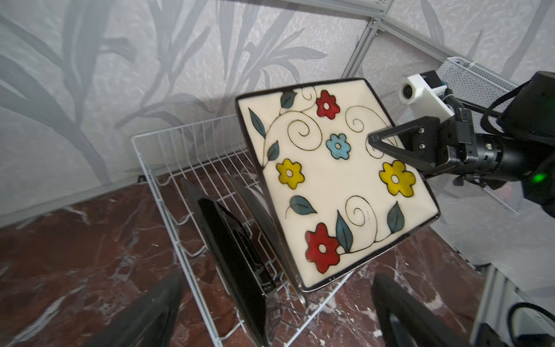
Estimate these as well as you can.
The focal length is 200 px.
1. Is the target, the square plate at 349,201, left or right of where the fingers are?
Right
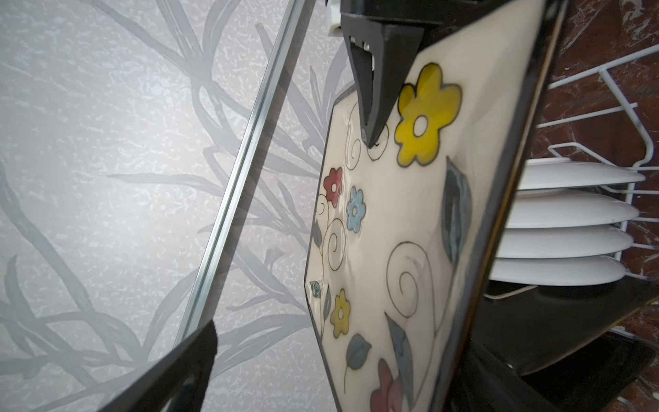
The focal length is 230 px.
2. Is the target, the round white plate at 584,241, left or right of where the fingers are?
Right
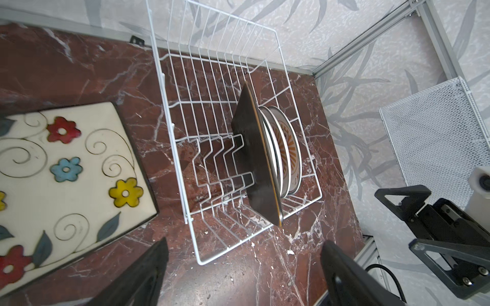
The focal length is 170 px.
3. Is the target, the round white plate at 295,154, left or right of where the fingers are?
Right
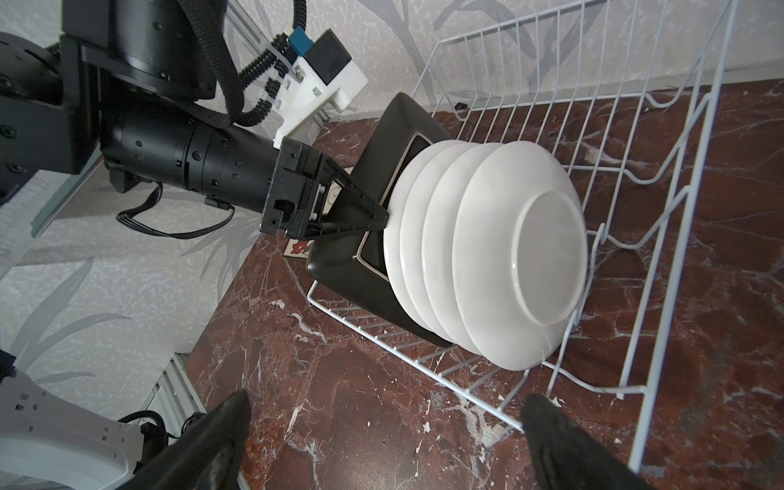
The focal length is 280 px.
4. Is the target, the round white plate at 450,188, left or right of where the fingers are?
Right
